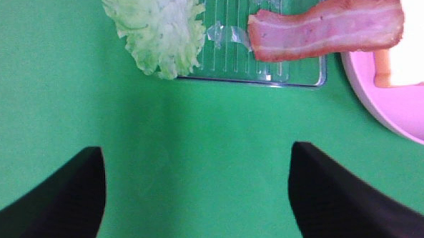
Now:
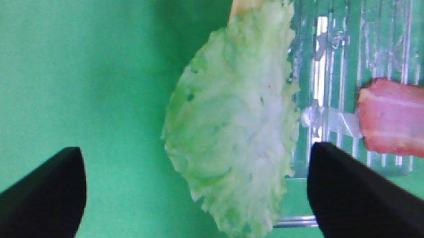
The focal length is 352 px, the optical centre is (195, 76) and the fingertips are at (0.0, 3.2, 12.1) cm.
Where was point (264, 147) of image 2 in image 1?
[172, 19]
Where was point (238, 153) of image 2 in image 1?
[152, 15]
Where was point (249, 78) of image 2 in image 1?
out of view
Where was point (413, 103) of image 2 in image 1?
[285, 26]
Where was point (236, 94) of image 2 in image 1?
out of view
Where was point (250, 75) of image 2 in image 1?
out of view
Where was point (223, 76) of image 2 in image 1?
out of view
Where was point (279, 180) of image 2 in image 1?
[184, 52]
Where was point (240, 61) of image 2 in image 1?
out of view
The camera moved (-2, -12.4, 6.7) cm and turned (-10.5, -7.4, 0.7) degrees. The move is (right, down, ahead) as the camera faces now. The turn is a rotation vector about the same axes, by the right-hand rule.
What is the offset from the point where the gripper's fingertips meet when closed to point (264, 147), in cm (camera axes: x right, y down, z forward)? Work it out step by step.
In image 1: (172, 19)
Lens distortion: small
Corrected for the turn = (172, 19) rotated by (10.5, 7.4, -0.7) degrees = (217, -50)
Shift in y = -50 - 147 = -197 px
Pixels from centre = -50 - 76 = -126 px
Depth = (focal length · move down - pixels from centre · move ahead) / shift = (352 · (-12.4) - (-126) · 6.7) / (-197) = (-4364.8 - (-844.2)) / (-197) = -3520.6 / (-197) = 17.9 cm
Right of the camera = (x - centre x) · depth / focal length = (264 - 195) · 17.9 / 352 = 3.5 cm
Down from the camera = (y - centre y) · depth / focal length = (147 - 76) · 17.9 / 352 = 3.6 cm
Offset = (right, down, depth) - fingertips = (3.5, 3.6, 17.9) - (0.0, 3.2, 12.1) = (3.5, 0.4, 5.8) cm
Is that point where the fingertips would close? no
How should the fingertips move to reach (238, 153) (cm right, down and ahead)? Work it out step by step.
In image 1: (152, 15)
Lens distortion: small
Corrected for the turn = (152, 15) rotated by (10.5, 7.4, -0.7) degrees = (196, -53)
Shift in y = -53 - 153 = -206 px
Pixels from centre = -53 - 76 = -129 px
Depth = (focal length · move down - pixels from centre · move ahead) / shift = (352 · (-12.4) - (-129) · 6.7) / (-206) = (-4364.8 - (-864.3)) / (-206) = -3500.5 / (-206) = 17.0 cm
Right of the camera = (x - centre x) · depth / focal length = (238 - 195) · 17.0 / 352 = 2.1 cm
Down from the camera = (y - centre y) · depth / focal length = (153 - 76) · 17.0 / 352 = 3.7 cm
Offset = (right, down, depth) - fingertips = (2.1, 3.7, 17.0) - (0.0, 3.2, 12.1) = (2.1, 0.5, 4.9) cm
Is that point where the fingertips would close? no
